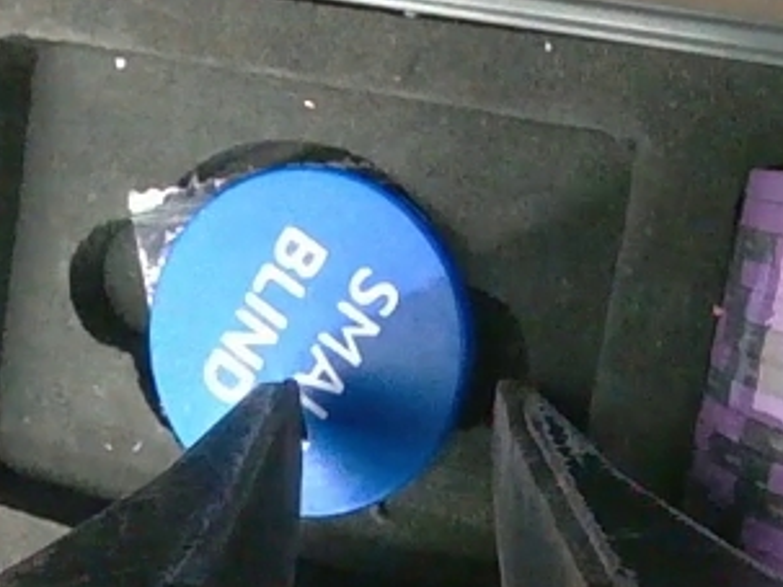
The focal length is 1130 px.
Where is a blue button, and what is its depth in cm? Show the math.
Position in the image: (308, 296)
Endpoints: (170, 247), (457, 417)
Apparent size = √((457 - 170)² + (417 - 247)²) = 334 px
True size ≈ 4.6 cm
Distance from the camera = focal length · true size / apparent size = 1130 · 4.6 / 334 = 15.6 cm
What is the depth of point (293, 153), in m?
0.16
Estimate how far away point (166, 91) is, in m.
0.16
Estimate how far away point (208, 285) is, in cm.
15.6
